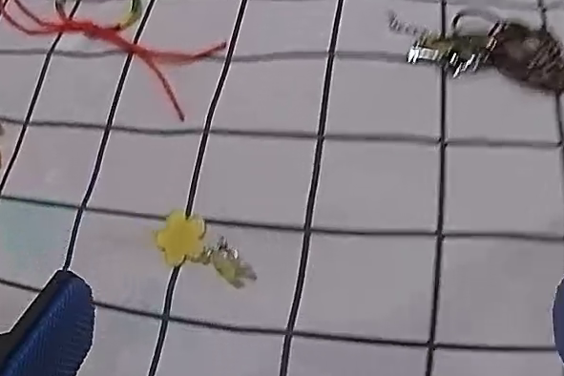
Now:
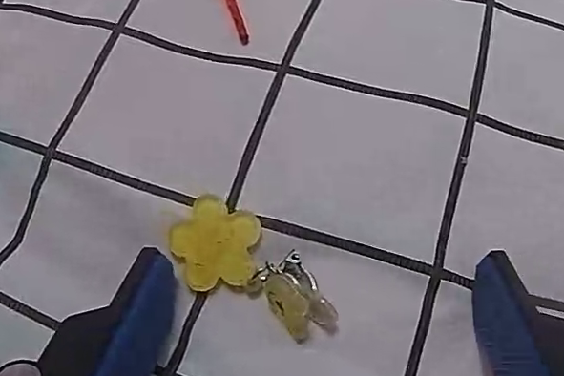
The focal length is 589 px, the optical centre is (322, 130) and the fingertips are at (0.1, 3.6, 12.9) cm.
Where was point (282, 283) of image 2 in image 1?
[219, 256]
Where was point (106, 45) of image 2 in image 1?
[103, 139]
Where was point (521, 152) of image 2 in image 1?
[356, 151]
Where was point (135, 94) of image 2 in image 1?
[124, 164]
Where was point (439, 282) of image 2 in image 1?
[310, 236]
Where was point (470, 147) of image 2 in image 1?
[321, 156]
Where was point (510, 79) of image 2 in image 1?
[346, 105]
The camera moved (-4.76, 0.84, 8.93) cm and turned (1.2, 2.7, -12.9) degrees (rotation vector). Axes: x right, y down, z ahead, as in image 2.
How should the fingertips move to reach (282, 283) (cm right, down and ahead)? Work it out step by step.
Same point in image 1: (219, 256)
Lens distortion: small
Without the rotation = (219, 256) rotated by (-1.2, -2.7, 12.9) degrees = (162, 240)
Shift in x = 162 − 282 = -120 px
Pixels from centre = 162 − 322 = -160 px
Depth = (focal length × move right − pixels from centre × move ahead) ÷ shift = (589 × (-4.76) − (-160) × 8.93) ÷ (-120) = (-2803.64 − (-1428.8)) ÷ (-120) = -1374.84 ÷ (-120) = 11.5 cm
Right of the camera = (x − centre x) × depth ÷ focal length = (282 − 322) × 11.5 ÷ 589 = -0.8 cm
Down from the camera = (y − centre y) × depth ÷ focal length = (283 − 130) × 11.5 ÷ 589 = 3.0 cm
From the fingertips = (right, down, depth) − fingertips = (-0.8, 3.0, 11.5) − (0.1, 3.6, 12.9) = (-0.9, -0.6, -1.4) cm
Between the fingers? yes
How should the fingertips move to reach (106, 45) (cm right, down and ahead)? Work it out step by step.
Same point in image 1: (103, 139)
Lens distortion: noticeable, but triangulation still works here
Without the rotation = (103, 139) rotated by (-1.2, -2.7, 12.9) degrees = (73, 98)
Shift in y = 98 − 45 = 53 px
Pixels from centre = 98 − 130 = -32 px
Depth = (focal length × move down − pixels from centre × move ahead) ÷ shift = (589 × 0.84 − (-32) × 8.93) ÷ 53 = (494.76 − (-285.76)) ÷ 53 = 780.52 ÷ 53 = 14.7 cm
Right of the camera ≈ -5.7 cm
Down from the camera ≈ -2.3 cm
From the fingertips = (right, down, depth) − fingertips = (-5.7, -2.3, 14.7) − (0.1, 3.6, 12.9) = (-5.8, -5.9, 1.8) cm
Between the fingers? no
